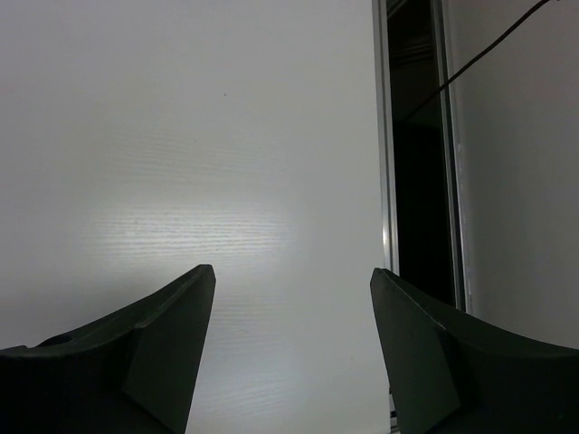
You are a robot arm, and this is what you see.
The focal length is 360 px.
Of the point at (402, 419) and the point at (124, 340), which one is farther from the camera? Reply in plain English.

The point at (402, 419), I'd say.

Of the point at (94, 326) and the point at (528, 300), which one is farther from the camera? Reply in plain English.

The point at (528, 300), I'd say.

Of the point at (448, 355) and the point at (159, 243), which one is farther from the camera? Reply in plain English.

The point at (159, 243), I'd say.

